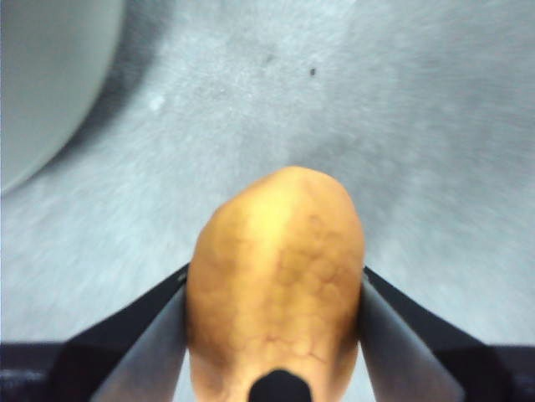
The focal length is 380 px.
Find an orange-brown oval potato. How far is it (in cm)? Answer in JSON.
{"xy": [273, 286], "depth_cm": 9.1}
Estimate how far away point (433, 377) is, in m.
0.078
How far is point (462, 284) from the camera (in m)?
0.205
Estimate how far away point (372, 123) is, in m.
0.204
